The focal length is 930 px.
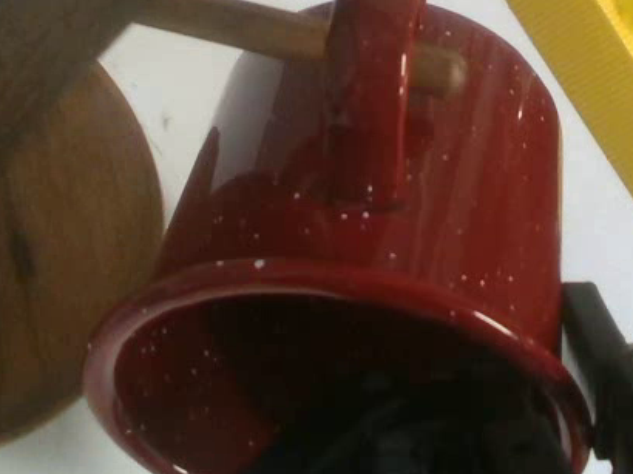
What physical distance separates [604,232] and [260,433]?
1.014 feet

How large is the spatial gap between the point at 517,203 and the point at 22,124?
0.10m

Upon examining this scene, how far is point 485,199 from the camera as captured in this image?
0.495 ft

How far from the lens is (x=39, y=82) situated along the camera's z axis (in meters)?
0.18

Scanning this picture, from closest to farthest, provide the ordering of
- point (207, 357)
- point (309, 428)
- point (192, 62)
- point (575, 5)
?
1. point (309, 428)
2. point (207, 357)
3. point (192, 62)
4. point (575, 5)

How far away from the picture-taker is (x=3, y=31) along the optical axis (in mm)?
173

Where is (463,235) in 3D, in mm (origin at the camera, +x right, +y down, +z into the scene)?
(23, 0, 143)

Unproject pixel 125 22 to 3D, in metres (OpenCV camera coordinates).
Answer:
(-0.033, -0.038, 0.165)

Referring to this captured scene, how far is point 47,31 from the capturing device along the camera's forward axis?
0.560 feet

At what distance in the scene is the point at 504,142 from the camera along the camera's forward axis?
16.2 centimetres

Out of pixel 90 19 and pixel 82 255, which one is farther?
pixel 82 255

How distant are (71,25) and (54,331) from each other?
11.5 centimetres

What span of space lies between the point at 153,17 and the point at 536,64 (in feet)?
1.19

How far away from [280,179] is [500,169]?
0.127ft

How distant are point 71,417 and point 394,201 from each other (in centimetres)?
17.5

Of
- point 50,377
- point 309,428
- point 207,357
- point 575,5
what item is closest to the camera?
point 309,428

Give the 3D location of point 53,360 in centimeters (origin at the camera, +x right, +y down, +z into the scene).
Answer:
(-7.0, 3.3, 25.9)

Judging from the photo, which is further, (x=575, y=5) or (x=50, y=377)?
(x=575, y=5)

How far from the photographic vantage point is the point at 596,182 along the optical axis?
18.69 inches

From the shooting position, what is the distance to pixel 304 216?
140 millimetres

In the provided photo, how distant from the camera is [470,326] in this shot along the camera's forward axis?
0.443 feet

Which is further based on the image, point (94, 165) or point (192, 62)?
point (192, 62)

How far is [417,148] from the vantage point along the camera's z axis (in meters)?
0.15
